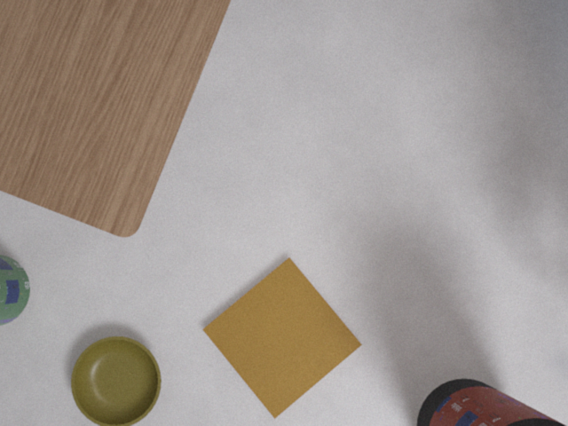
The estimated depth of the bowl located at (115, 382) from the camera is 57.1 cm.
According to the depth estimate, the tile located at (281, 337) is 57.4 cm from the camera.
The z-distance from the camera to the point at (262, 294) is 57.7 cm.
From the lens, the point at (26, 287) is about 56.5 cm away.
